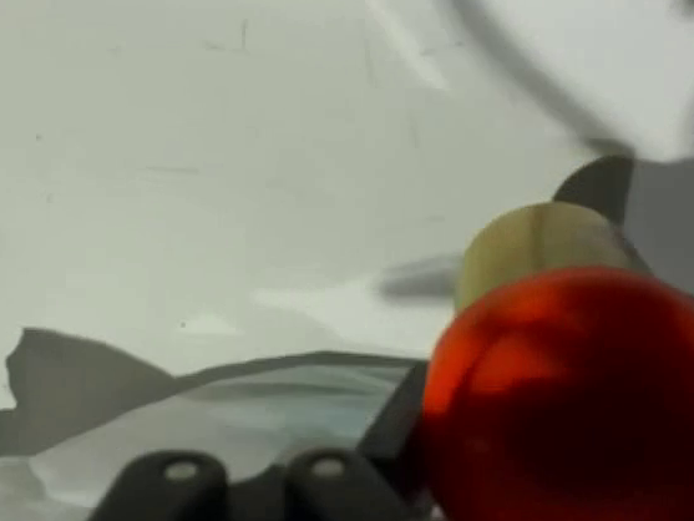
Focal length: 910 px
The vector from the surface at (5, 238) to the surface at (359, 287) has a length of 0.11 metres.
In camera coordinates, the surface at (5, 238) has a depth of 0.29 metres.
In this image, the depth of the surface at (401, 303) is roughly 0.26 metres.
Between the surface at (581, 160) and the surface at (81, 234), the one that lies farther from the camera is the surface at (81, 234).
